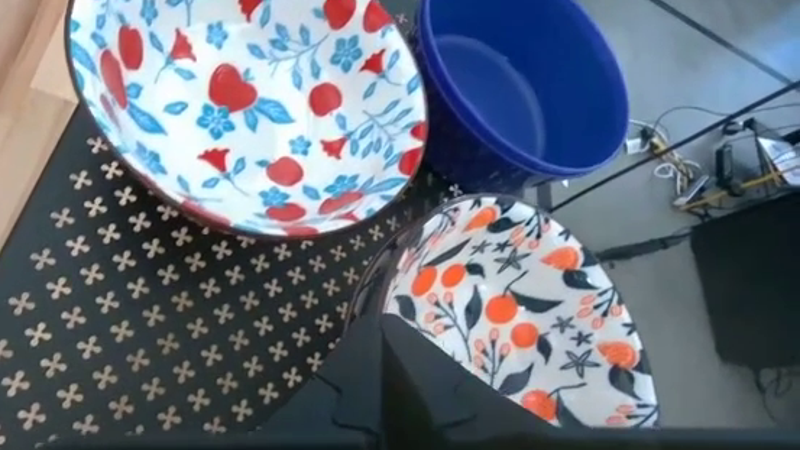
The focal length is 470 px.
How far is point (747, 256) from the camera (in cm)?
206.5
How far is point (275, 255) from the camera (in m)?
0.192
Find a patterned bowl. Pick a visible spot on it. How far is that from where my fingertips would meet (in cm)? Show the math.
Where the fingertips would meet: pixel (382, 336), depth ≈ 10.9 cm
Patterned bowl: pixel (249, 90), depth ≈ 19.8 cm
Ahead = object depth - fingertip depth = 19.8 - 10.9 = 8.9 cm
Right of the fingertips ≈ -4.7 cm
Down from the fingertips ≈ -8.8 cm
Distance = √(ahead² + right² + down²) = √(8.9² + (-4.7)² + (-8.8)²) = 13.4 cm
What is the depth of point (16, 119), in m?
0.296
